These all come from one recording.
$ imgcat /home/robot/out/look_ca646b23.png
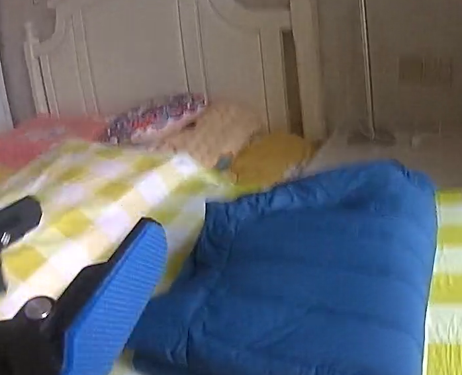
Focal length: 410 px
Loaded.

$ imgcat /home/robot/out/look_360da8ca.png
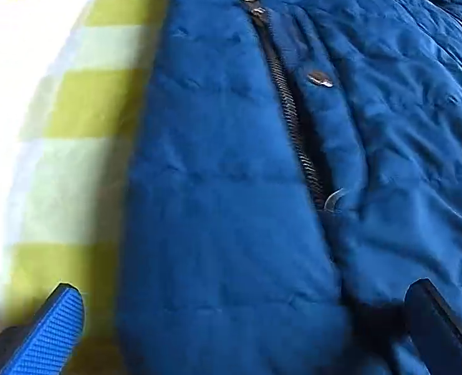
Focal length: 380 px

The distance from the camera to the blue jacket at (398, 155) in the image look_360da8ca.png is 15.0 cm.
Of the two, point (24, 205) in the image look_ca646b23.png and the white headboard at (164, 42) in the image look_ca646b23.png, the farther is the white headboard at (164, 42) in the image look_ca646b23.png.
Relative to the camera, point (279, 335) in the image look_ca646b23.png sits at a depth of 29.4 cm.
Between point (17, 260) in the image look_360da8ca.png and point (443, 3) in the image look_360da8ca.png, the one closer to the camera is point (17, 260) in the image look_360da8ca.png.
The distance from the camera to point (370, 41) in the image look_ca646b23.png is 118.2 cm.
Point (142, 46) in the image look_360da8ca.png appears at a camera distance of 21.4 cm.
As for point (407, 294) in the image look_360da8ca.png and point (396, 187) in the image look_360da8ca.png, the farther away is point (396, 187) in the image look_360da8ca.png.
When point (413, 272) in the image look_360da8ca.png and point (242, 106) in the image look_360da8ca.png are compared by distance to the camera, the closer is point (413, 272) in the image look_360da8ca.png.
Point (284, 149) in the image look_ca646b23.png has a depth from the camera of 126.7 cm.
